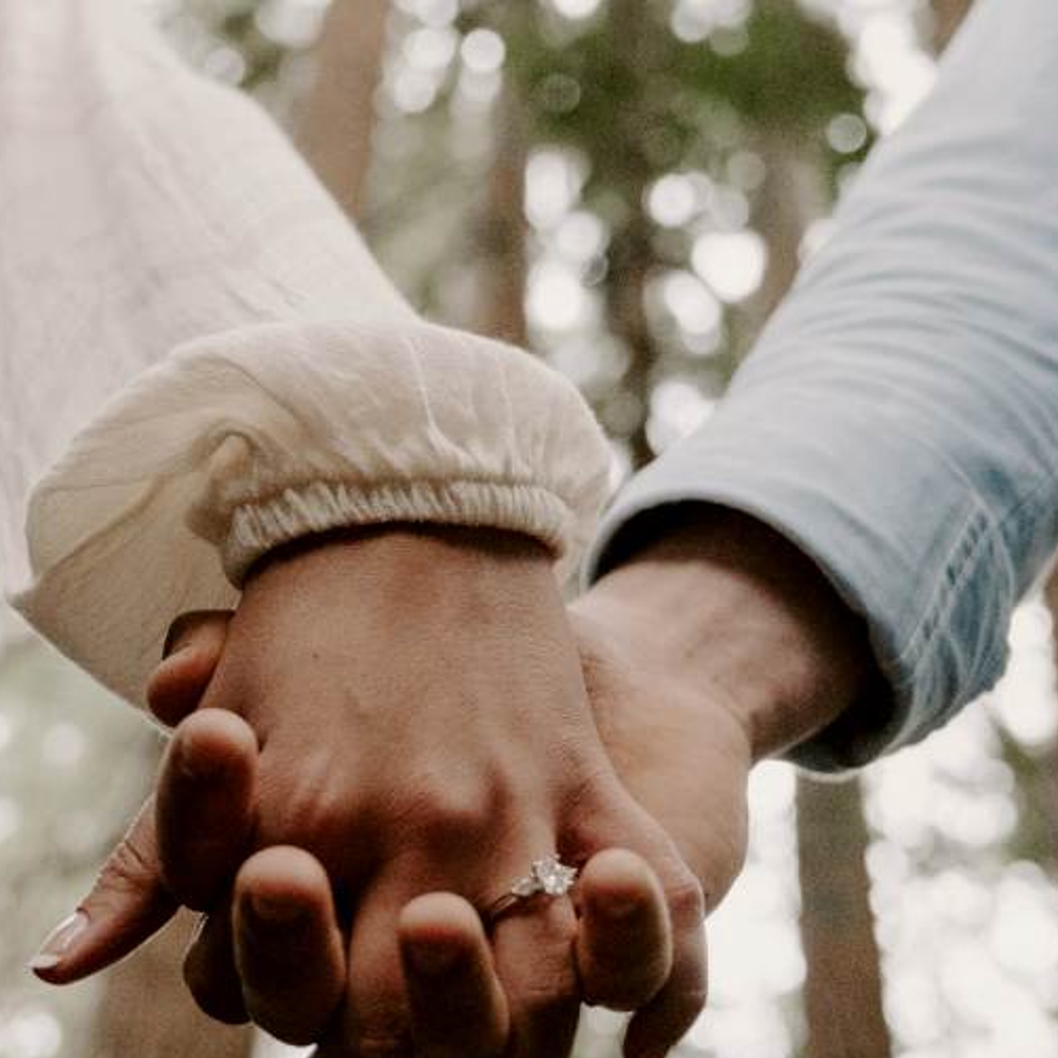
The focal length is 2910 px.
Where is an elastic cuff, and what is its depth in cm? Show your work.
Location: (395, 511)
Edge pixels: (230, 525), (570, 504)
Size in the image = √((570 − 230)² + (525 − 504)²) = 341 px
Real size ≈ 6.6 cm
Distance = focal length × real size / size in the image = 2910 × 6.6 / 341 = 56.3 cm
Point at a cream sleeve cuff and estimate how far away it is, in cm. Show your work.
Location: (291, 471)
Edge pixels: (3, 557), (574, 390)
Size in the image = √((574 − 3)² + (557 − 390)²) = 595 px
Real size ≈ 11.7 cm
Distance = focal length × real size / size in the image = 2910 × 11.7 / 595 = 57.2 cm
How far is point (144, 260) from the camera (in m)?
0.611
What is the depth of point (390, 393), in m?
0.560
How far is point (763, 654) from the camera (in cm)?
63.5
